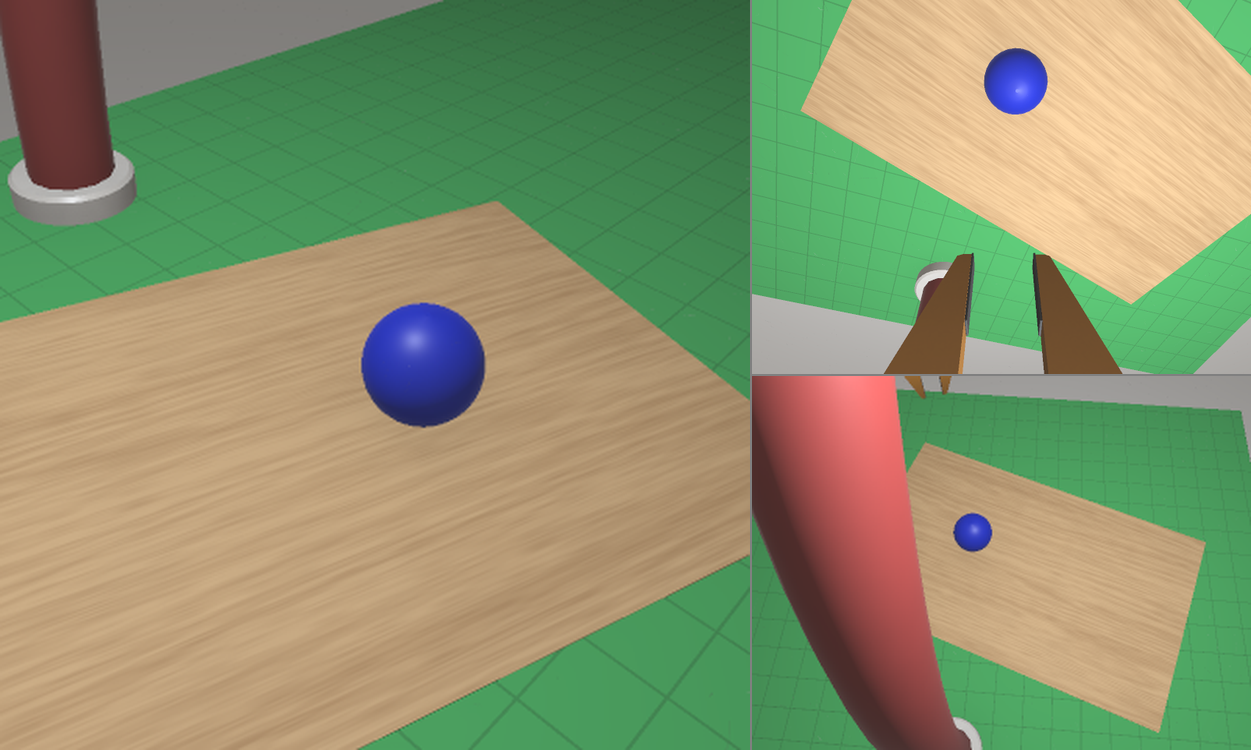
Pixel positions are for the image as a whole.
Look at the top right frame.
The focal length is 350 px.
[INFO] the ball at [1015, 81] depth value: 34 cm
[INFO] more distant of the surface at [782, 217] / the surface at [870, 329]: the surface at [870, 329]
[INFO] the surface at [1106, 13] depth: 37 cm
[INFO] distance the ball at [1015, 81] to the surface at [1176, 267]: 41 cm
